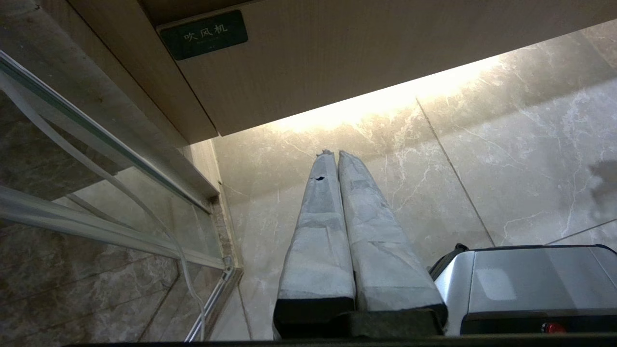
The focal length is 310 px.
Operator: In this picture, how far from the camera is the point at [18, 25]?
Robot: Approx. 25.7 centimeters.
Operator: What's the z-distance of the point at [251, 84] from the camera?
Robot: Approx. 49.3 centimeters.
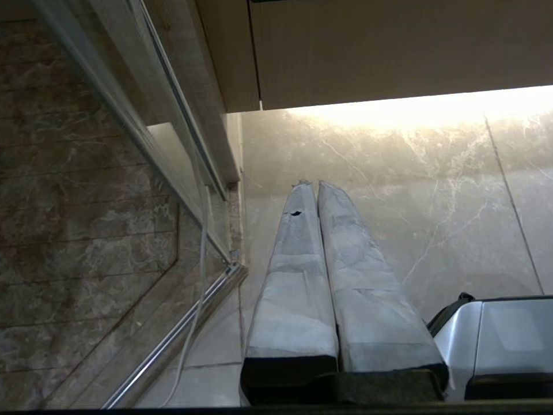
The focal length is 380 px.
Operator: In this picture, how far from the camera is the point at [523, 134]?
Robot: Approx. 83.6 centimeters.
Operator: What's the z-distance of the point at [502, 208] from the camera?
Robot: Approx. 77.4 centimeters.
